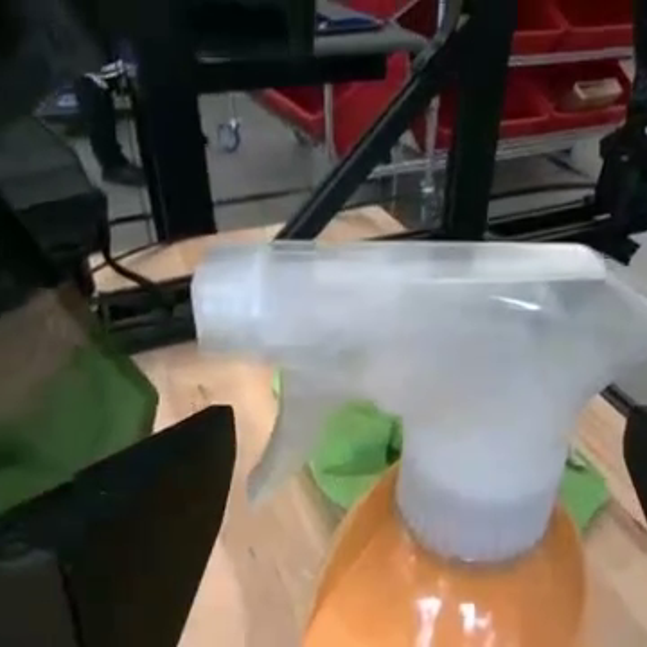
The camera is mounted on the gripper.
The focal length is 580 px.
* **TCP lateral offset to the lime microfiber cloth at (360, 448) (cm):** left 2
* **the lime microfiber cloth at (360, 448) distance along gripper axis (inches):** 8
